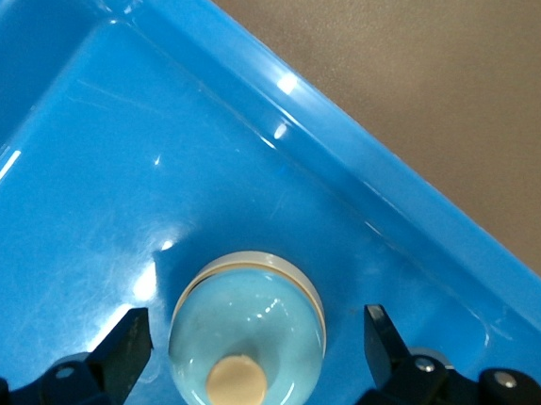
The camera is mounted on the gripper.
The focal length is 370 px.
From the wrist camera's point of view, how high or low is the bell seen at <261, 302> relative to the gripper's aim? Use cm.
up 1.9
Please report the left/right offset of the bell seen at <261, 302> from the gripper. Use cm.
right 0.4
